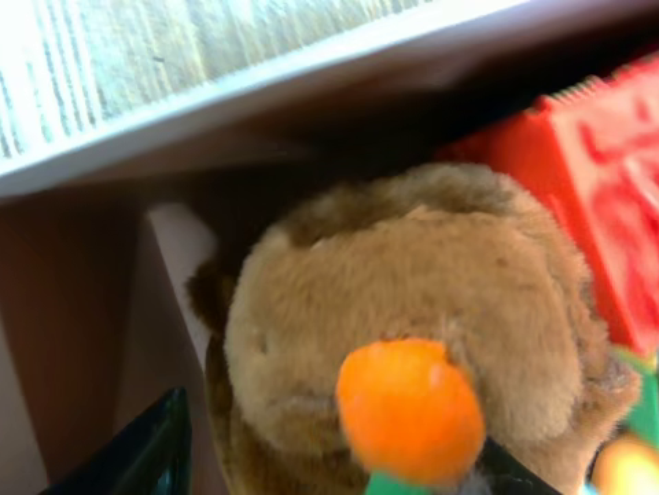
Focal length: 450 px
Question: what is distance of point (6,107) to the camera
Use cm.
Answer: Close to 14.7 centimeters.

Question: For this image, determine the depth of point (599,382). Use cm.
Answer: It's about 8.1 centimeters away.

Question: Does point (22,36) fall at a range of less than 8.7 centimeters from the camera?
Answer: no

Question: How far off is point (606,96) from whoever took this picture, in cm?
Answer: Roughly 7.7 centimeters.

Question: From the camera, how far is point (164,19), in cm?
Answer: It's about 14.6 centimeters away.

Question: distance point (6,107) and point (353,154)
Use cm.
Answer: About 12.1 centimeters, straight-line.

